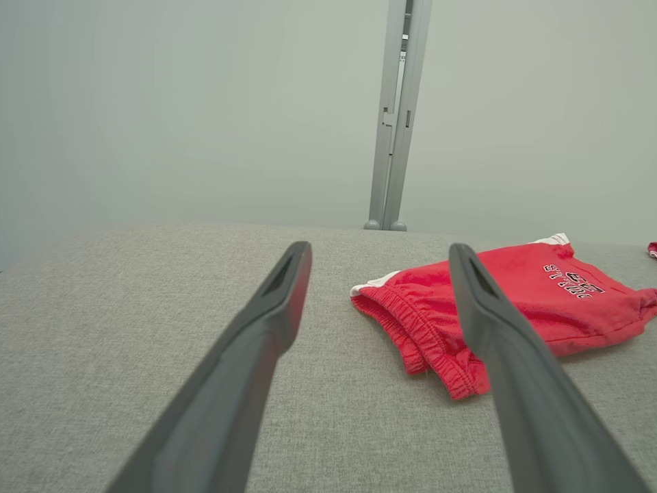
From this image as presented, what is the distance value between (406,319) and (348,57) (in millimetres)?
580

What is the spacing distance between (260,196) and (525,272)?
600 millimetres

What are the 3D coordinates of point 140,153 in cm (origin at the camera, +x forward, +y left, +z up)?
(74.4, 39.7, 19.8)

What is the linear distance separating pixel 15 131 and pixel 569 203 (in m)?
1.27

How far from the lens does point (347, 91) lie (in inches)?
26.49

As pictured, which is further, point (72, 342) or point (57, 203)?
point (57, 203)

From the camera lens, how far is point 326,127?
709 millimetres

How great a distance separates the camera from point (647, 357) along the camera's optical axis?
265mm

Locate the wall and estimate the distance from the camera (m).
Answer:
(137,102), 0.692 m

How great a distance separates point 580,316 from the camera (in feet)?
0.82

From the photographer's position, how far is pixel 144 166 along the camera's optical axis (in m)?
0.76

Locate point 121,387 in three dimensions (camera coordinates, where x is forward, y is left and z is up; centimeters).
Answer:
(25.1, 14.5, -10.0)

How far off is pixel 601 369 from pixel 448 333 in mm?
152

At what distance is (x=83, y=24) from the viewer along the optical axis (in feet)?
2.05

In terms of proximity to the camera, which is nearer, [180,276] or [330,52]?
[180,276]

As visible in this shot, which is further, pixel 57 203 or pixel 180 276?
pixel 57 203

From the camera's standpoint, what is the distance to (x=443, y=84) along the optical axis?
2.157 feet

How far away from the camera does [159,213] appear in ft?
2.67
